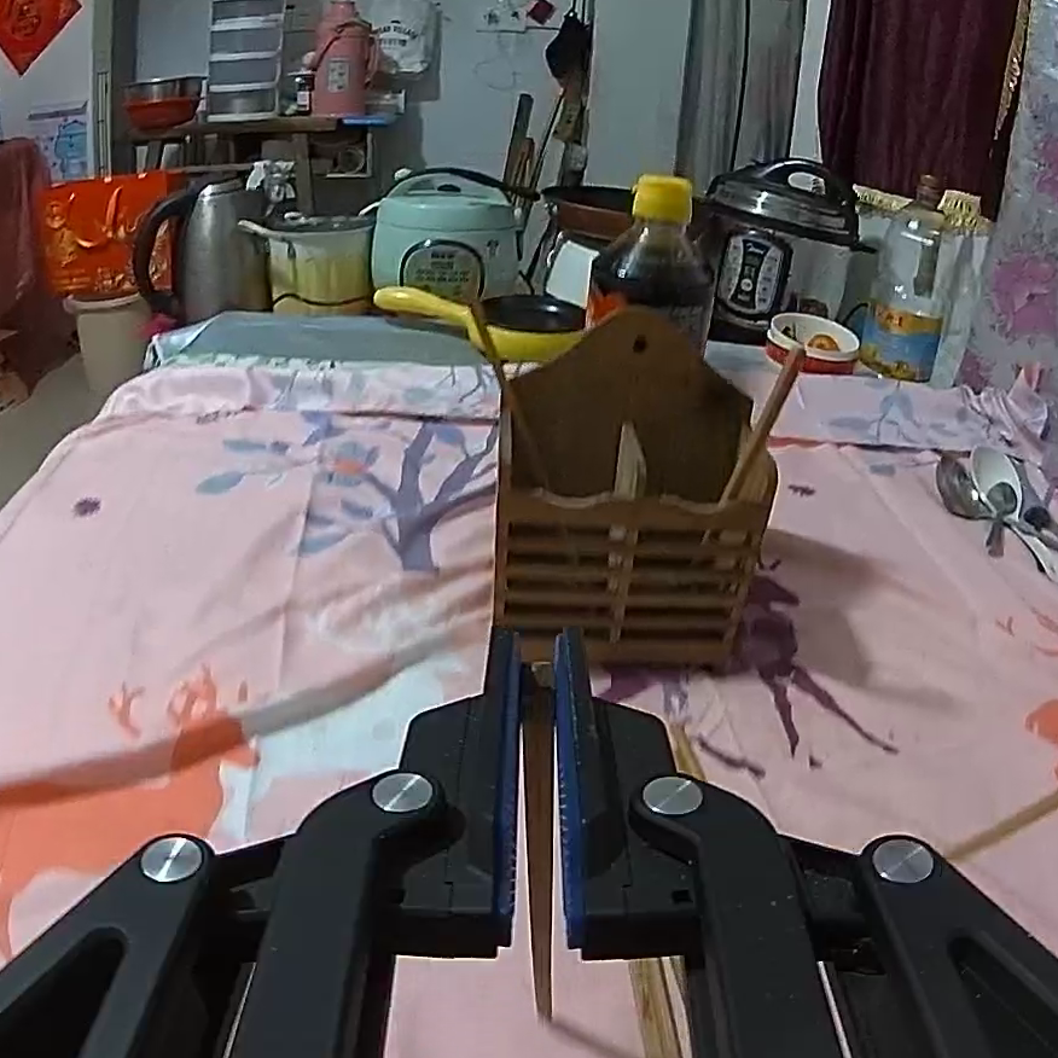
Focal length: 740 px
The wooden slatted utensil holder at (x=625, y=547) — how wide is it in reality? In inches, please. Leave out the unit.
5.7
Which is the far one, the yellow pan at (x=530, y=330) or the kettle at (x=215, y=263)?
kettle
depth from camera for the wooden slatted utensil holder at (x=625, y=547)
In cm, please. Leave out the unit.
38.5
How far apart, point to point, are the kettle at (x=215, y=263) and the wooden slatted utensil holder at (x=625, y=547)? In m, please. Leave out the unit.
0.860
